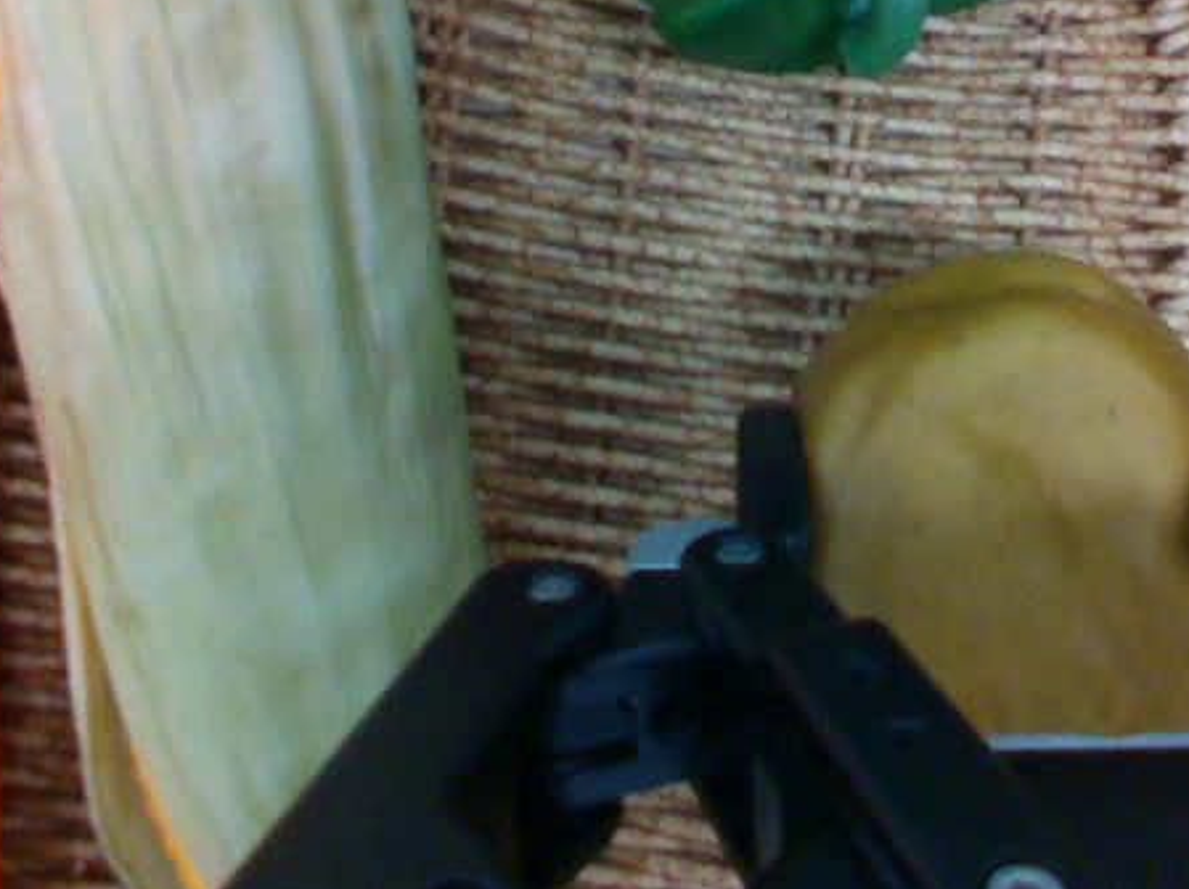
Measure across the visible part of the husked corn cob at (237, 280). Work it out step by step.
Real span ≈ 5.0 cm
Endpoints: (10, 320), (438, 245)
Span in pixels = √((438 − 10)² + (320 − 245)²) = 435 px
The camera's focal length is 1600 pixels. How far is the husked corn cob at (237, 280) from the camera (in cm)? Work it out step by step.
Depth = focal length × real span ÷ span in pixels = 1600 × 5.0 ÷ 435 = 18.4 cm
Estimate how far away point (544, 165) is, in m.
0.23
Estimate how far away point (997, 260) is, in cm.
19.0
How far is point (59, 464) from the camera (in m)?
0.19
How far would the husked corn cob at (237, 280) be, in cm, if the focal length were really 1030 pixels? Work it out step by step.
Depth = focal length × real span ÷ span in pixels = 1030 × 5.0 ÷ 435 = 11.8 cm
